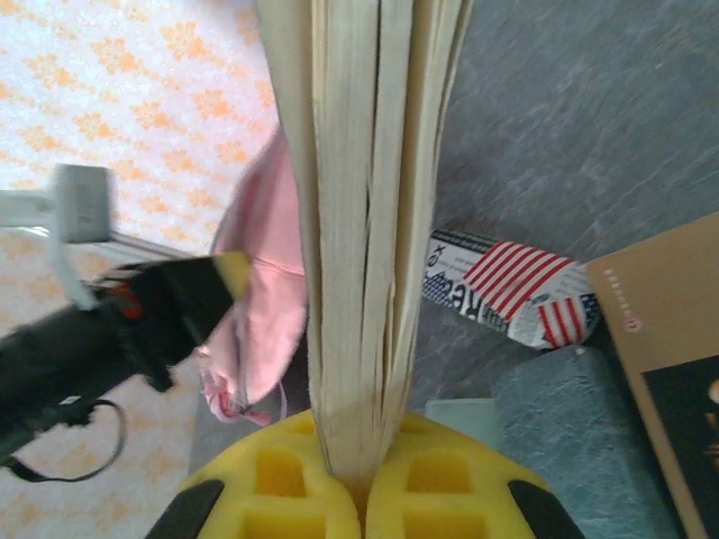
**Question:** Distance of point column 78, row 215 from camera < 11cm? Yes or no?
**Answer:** no

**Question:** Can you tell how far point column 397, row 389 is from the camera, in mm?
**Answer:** 67mm

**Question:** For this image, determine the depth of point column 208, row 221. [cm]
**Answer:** 85.8cm

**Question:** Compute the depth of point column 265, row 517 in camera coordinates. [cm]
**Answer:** 5.8cm

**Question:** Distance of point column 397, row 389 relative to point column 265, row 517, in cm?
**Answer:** 2.5cm

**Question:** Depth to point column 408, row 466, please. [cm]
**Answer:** 6.9cm

